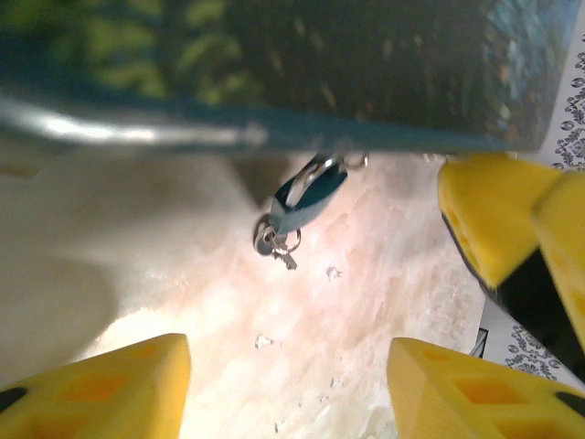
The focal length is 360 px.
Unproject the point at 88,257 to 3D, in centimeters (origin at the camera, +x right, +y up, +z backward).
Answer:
(-5.0, -0.9, -9.0)

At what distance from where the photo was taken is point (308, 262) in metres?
0.163

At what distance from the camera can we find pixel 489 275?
0.142 metres

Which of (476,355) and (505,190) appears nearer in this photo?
(505,190)

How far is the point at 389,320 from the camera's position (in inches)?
9.98

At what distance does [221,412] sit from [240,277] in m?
0.055

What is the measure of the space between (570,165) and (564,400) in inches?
23.27

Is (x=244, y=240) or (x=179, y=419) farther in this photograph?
(x=244, y=240)

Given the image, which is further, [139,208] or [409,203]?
[409,203]

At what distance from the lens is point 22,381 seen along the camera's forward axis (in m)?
0.067

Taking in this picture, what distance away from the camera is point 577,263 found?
0.077 meters

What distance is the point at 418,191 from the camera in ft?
0.804

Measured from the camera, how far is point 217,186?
4.55 inches

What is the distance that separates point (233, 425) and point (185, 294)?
0.069 m

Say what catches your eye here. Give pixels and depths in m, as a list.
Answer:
- key (285, 259): 0.150 m
- blue padlock (306, 196): 0.109 m

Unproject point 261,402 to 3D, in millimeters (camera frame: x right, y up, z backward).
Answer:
(-11, -79, -158)

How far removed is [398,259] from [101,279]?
0.640 ft

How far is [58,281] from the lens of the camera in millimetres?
85
